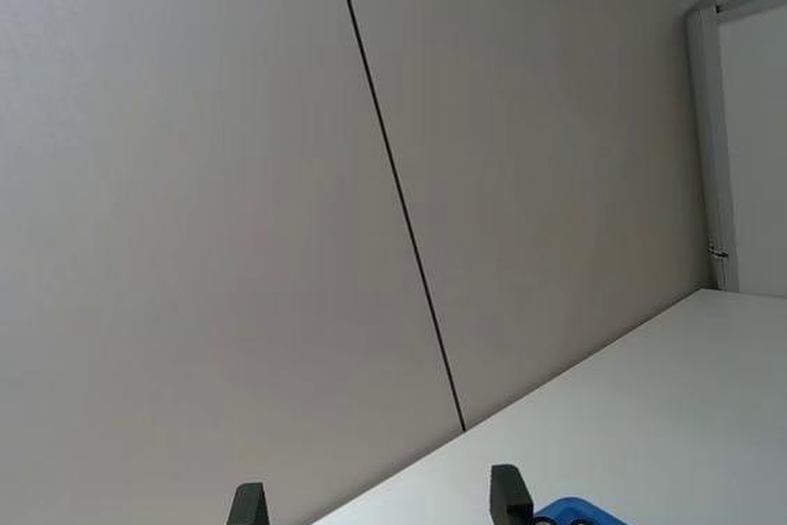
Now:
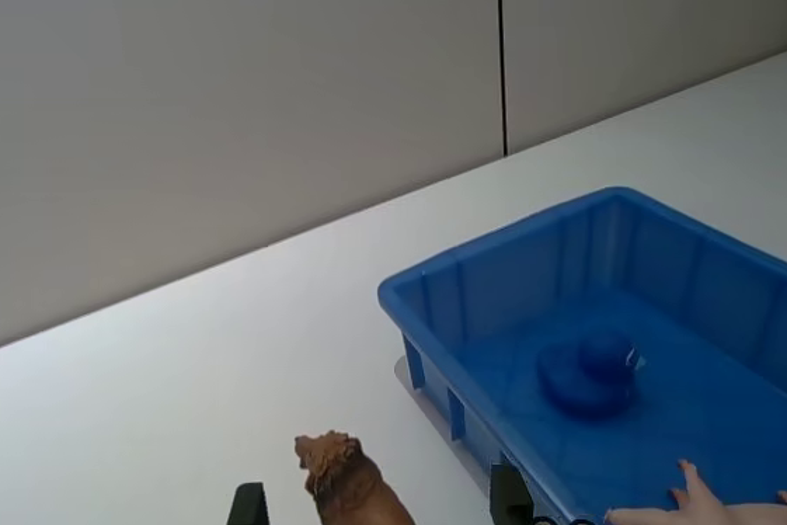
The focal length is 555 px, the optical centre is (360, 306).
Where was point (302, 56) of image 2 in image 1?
[262, 386]
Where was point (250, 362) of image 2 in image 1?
out of view
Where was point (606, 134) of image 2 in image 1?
[552, 397]
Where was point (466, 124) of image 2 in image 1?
[422, 410]
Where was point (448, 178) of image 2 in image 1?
[414, 461]
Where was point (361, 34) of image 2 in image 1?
[314, 357]
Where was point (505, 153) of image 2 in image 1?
[463, 428]
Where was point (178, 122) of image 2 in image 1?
[149, 465]
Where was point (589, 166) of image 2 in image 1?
[543, 437]
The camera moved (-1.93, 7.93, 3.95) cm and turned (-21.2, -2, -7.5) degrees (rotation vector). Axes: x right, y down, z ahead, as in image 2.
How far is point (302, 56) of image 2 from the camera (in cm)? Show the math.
Same point in image 1: (262, 386)
Lens distortion: small
Without the rotation = (262, 386) rotated by (21.2, 2, 7.5) degrees = (284, 166)
Parallax in y = 166 − 56 = 110 px
Pixels from centre = 166 − 306 = -140 px
Depth = (focal length × move down − pixels from centre × move ahead) / parallax = (555 × 7.93 − (-140) × 3.95) / 110 = (4401.15 − (-553)) / 110 = 4954.15 / 110 = 45.0 cm
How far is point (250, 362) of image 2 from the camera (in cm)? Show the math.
Same point in image 1: out of view, so can't triangulate
Depth ≈ 38.3 cm
